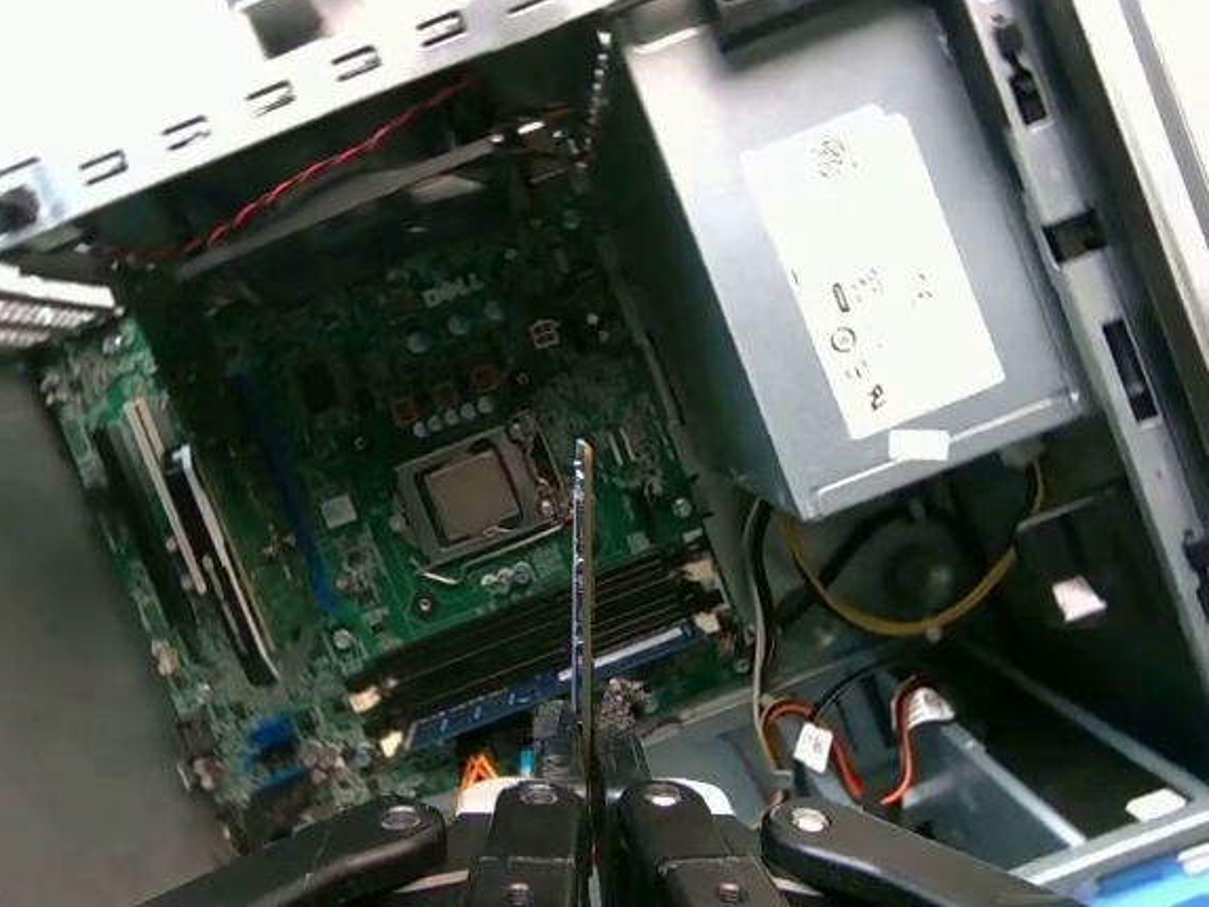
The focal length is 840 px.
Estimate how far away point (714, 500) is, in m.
0.370
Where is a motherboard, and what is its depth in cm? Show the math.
Pixel: (325, 475)
Edge pixels: (129, 588), (659, 404)
Size in pixels = √((659 - 129)² + (588 - 404)²) = 561 px
True size ≈ 24.4 cm
Distance from the camera = focal length · true size / size in pixels = 840 · 24.4 / 561 = 36.5 cm
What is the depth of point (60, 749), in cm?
29.4
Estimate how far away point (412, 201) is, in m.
0.256
